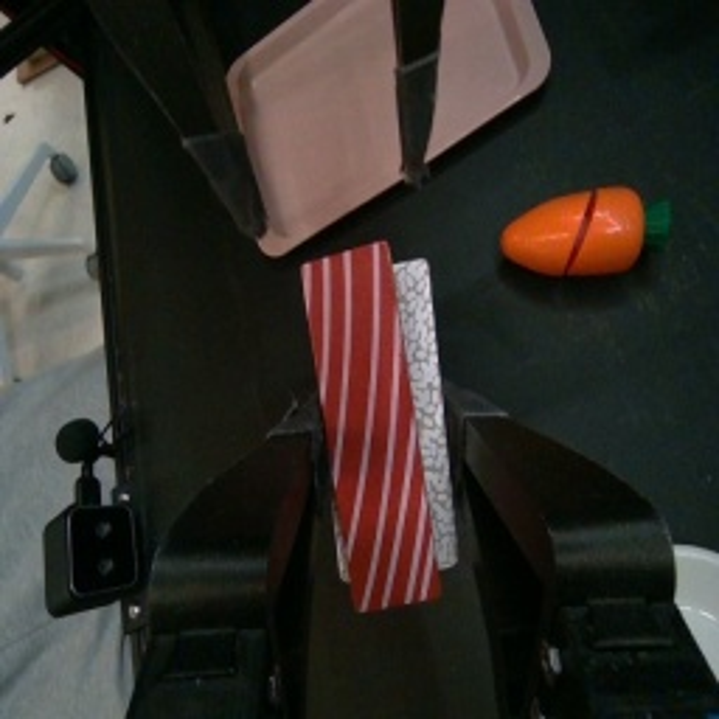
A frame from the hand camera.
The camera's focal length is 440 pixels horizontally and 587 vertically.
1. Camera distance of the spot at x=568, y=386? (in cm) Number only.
22.8
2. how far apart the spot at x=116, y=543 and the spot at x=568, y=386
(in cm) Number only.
27.5
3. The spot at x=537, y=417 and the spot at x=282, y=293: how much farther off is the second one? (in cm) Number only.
6.7
